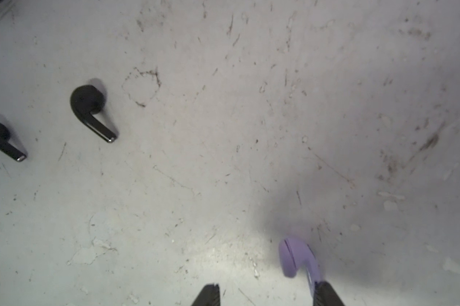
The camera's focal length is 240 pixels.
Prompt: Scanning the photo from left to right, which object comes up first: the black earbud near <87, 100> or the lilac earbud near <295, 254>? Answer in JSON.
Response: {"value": "the black earbud"}

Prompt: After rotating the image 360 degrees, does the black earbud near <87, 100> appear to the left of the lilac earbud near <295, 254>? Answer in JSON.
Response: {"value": "yes"}

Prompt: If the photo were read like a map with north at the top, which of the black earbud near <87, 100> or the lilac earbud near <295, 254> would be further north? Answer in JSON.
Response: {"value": "the black earbud"}

